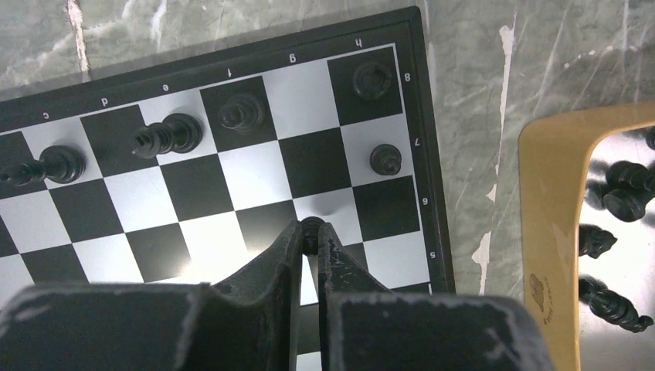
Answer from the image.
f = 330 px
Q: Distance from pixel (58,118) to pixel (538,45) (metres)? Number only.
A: 0.25
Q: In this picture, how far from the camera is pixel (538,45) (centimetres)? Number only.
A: 17
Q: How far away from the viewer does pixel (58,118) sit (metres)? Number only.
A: 0.17
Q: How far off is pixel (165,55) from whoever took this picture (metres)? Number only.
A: 0.17
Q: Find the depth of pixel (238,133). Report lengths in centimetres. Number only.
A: 17
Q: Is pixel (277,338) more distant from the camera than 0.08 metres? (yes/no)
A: no
